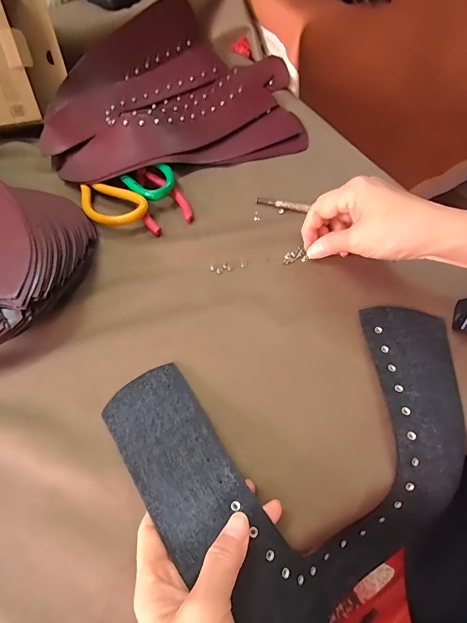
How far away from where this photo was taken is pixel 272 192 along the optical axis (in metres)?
0.402

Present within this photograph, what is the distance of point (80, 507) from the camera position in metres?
0.239

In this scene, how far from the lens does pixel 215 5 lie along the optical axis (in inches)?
20.89

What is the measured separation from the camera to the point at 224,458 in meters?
0.239

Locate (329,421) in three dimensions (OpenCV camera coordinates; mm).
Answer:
(74, 86, 269)

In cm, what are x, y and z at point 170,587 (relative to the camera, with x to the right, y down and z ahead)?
(-3.5, 15.5, 18.4)

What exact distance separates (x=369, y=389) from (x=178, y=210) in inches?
10.41

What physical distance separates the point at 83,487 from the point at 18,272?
0.180 metres

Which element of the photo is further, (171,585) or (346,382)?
(346,382)

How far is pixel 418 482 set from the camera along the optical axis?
0.252 metres

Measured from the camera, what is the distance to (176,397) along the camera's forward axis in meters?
0.277

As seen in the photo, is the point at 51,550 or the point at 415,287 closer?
the point at 51,550

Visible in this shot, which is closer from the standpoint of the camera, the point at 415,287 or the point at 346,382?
the point at 346,382

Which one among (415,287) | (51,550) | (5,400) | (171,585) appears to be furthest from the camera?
(415,287)

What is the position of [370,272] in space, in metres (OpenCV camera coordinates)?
(0.128, -0.035, 0.342)

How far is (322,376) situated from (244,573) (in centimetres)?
14.8

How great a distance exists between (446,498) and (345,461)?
0.080 m

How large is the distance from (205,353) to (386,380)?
0.147m

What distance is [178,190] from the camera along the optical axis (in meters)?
0.398

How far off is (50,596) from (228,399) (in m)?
0.179

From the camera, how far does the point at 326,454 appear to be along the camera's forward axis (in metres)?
0.260

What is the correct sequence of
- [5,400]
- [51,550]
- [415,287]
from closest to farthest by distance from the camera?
1. [51,550]
2. [5,400]
3. [415,287]

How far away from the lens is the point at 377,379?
28.1cm
